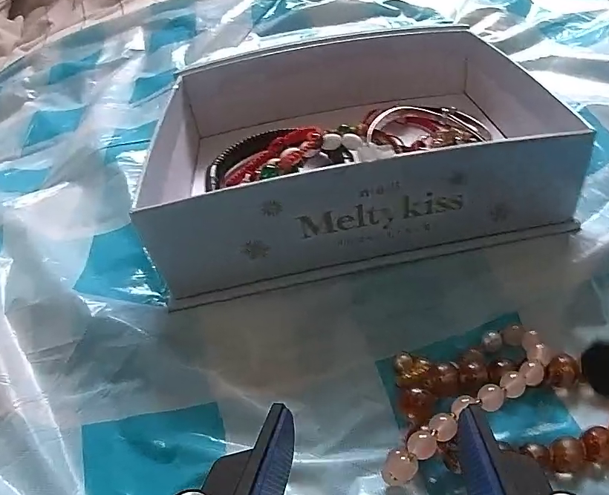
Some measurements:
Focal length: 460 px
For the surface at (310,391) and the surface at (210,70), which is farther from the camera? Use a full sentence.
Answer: Comparing how far the surface at (310,391) and the surface at (210,70) are from the camera, the farther is the surface at (210,70).
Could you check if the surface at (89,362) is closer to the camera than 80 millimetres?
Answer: no
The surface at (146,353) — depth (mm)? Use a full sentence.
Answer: The surface at (146,353) lies at roughly 160 millimetres from the camera.
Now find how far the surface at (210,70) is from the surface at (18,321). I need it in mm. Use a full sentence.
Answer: Measured in 3D, the distance from the surface at (18,321) to the surface at (210,70) is 171 millimetres.
